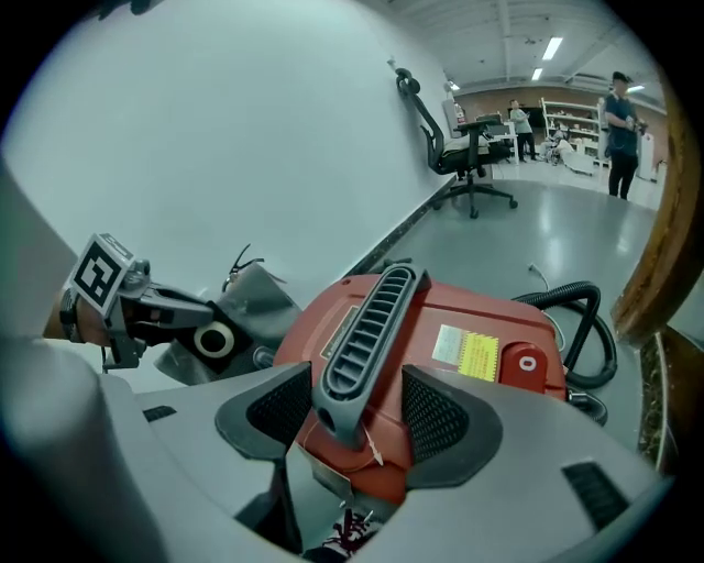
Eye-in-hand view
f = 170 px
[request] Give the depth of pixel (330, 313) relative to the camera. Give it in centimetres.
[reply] about 17.3 cm
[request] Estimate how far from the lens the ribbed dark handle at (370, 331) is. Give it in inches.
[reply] about 3.9 in
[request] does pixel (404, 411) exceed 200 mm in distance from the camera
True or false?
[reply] false
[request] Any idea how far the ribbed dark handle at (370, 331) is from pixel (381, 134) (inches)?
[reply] about 45.9 in
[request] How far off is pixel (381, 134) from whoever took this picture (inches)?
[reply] about 31.2 in
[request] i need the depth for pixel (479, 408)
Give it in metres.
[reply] about 0.044 m
